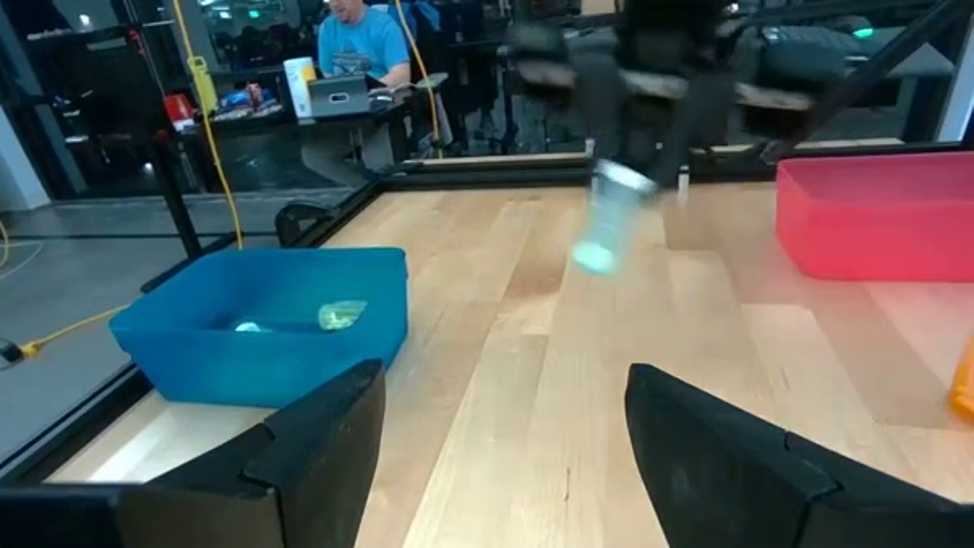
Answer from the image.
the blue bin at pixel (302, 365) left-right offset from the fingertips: Left 0.11 m
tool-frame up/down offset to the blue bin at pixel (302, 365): Down 0.10 m
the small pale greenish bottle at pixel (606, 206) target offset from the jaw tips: Right 0.07 m, up 0.00 m, forward 0.21 m
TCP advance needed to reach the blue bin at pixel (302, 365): 0.20 m
